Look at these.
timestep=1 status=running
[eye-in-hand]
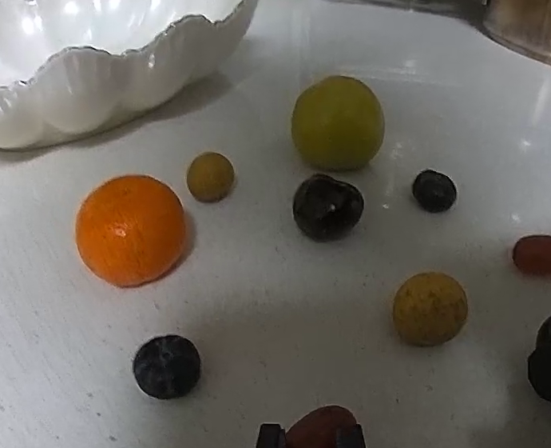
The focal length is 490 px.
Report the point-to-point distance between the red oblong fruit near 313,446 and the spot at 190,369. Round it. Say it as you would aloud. five centimetres
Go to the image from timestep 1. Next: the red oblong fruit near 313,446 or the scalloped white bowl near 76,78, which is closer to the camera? the red oblong fruit
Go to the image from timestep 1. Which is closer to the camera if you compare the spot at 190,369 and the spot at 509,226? the spot at 190,369
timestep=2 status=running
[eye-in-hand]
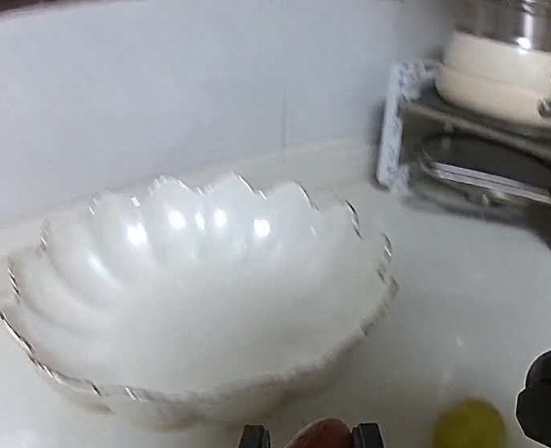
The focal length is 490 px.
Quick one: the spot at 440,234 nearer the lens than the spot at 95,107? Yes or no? no
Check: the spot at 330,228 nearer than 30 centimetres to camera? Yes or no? no
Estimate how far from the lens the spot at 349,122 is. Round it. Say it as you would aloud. sixty-three centimetres
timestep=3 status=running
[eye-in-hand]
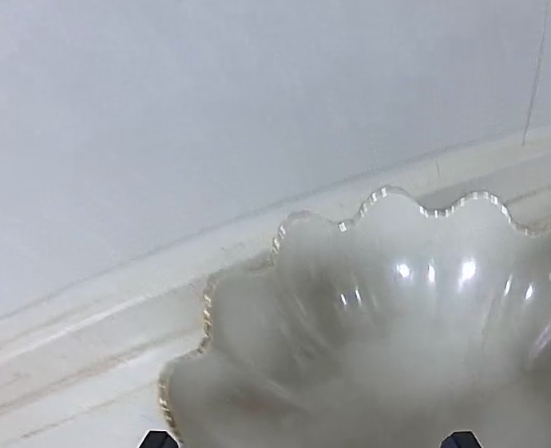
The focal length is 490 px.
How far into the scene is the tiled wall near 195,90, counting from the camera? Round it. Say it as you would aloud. twenty-five centimetres
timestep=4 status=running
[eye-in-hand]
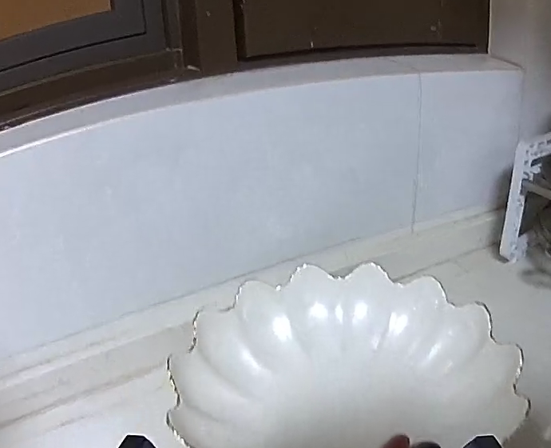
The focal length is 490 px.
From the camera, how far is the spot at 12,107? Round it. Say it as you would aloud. forty-four centimetres
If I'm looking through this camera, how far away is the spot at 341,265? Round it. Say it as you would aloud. fifty-four centimetres
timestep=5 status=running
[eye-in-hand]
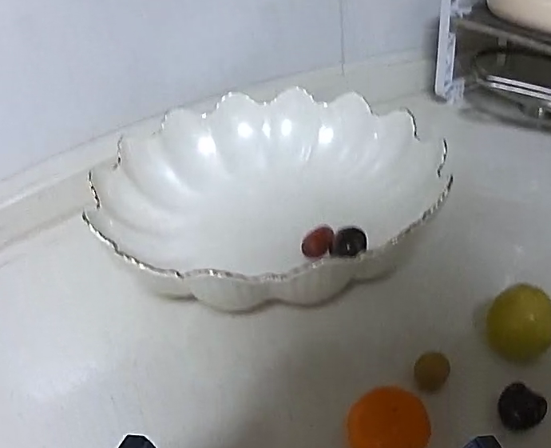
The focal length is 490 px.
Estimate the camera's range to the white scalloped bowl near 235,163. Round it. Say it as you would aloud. forty-eight centimetres
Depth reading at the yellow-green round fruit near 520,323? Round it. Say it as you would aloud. twenty-seven centimetres
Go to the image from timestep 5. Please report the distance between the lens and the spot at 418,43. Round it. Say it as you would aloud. sixty-three centimetres
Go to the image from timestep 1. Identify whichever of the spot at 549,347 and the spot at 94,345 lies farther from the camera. the spot at 94,345
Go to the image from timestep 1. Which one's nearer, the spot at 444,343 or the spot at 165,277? the spot at 444,343
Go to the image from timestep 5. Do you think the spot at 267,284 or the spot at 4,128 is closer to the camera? the spot at 267,284
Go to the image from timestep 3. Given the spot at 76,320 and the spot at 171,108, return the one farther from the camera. the spot at 76,320
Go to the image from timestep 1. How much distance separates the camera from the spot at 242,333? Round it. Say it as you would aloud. seventeen centimetres
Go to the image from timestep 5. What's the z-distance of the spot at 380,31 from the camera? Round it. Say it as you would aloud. fifty-nine centimetres
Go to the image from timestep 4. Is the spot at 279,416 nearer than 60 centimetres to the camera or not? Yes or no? yes
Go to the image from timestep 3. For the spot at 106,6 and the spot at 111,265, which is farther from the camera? the spot at 111,265
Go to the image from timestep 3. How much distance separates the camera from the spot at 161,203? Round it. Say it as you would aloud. twenty-eight centimetres
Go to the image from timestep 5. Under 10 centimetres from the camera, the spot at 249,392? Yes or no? no
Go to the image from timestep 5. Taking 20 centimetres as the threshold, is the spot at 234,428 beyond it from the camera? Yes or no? yes
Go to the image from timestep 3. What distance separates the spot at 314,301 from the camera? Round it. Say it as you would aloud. twenty-nine centimetres
